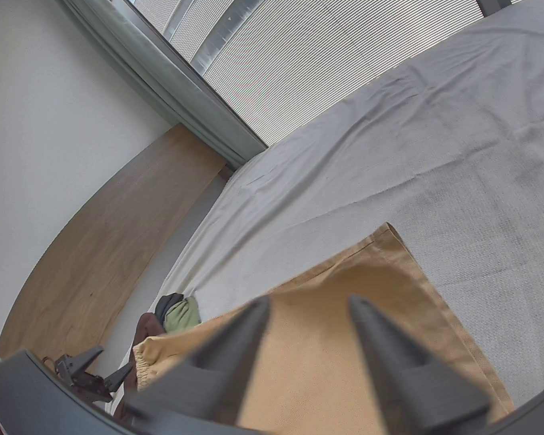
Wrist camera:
Operator: What depth would a depth sensor at the camera report for pixel (416, 125) in millimeters?
Robot: Approximately 278 millimetres.
Operator: does the camera sit more than 200 millimetres from pixel (414, 83)
Robot: Yes
Operator: depth check: pixel (440, 94) beyond pixel (307, 91)?
Robot: No
Operator: From the camera's point of view, is pixel (200, 73) or pixel (306, 33) farther away?
Robot: I'd go with pixel (200, 73).
Operator: Let me know the depth of pixel (296, 140). In millimeters, please.
Robot: Approximately 769 millimetres.
Operator: In the actual world, pixel (440, 94) is how far from pixel (414, 83) in millimeters?
Robot: The distance is about 142 millimetres.
